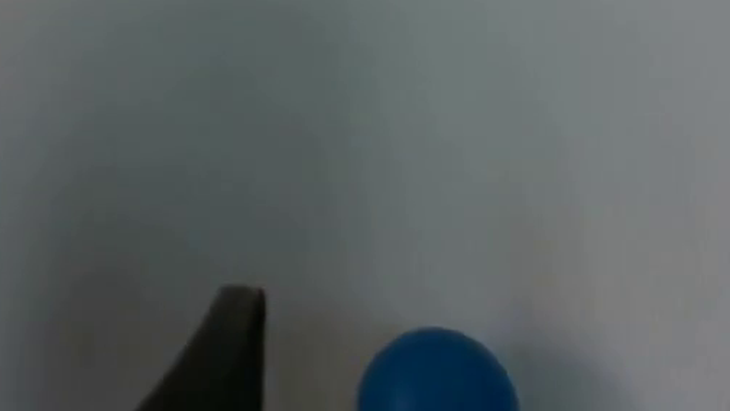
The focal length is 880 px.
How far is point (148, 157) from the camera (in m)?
0.291
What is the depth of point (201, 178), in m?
0.289
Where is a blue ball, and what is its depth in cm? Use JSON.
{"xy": [435, 382], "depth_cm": 23.1}
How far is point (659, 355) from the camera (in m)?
0.270
